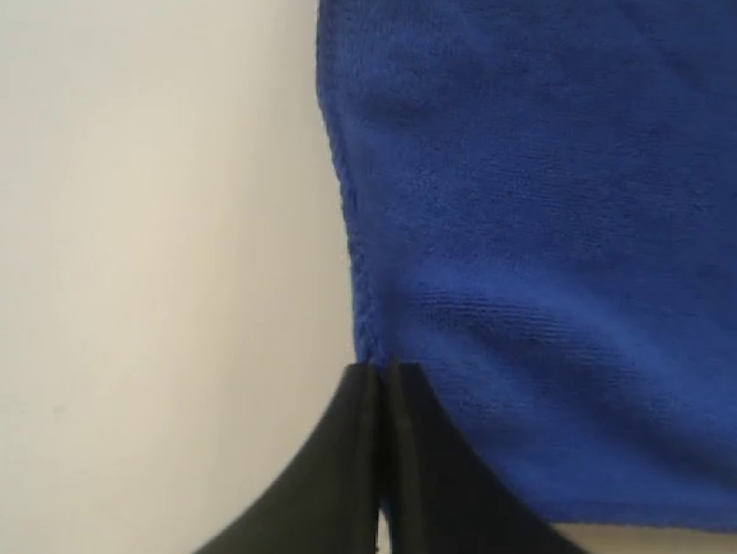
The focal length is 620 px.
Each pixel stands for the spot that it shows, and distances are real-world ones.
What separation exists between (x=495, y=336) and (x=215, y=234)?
7.9 centimetres

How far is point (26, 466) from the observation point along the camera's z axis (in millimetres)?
165

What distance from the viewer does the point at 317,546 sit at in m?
0.065

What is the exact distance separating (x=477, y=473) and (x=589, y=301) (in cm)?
8.5

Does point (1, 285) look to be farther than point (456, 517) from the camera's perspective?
Yes

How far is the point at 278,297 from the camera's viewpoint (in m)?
0.170

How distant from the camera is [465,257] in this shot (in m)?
0.152

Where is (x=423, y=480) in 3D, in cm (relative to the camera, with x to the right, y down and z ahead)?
(0.7, 2.5, 7.9)

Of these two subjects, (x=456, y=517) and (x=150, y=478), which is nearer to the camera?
(x=456, y=517)

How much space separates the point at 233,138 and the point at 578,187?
93 mm

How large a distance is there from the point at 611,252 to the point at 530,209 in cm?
2.3

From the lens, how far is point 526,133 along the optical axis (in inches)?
6.39

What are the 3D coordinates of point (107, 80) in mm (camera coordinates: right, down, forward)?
(-71, -53, 170)

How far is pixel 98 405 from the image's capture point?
0.545 ft

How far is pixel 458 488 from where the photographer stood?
7.7cm

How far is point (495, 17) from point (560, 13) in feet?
0.058

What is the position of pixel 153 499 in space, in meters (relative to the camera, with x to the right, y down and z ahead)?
(-0.055, 0.057, 0.166)

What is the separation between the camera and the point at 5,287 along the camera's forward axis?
0.166 metres

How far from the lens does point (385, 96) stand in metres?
0.159

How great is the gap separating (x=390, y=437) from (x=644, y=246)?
0.320 ft

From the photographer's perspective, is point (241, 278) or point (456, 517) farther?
point (241, 278)
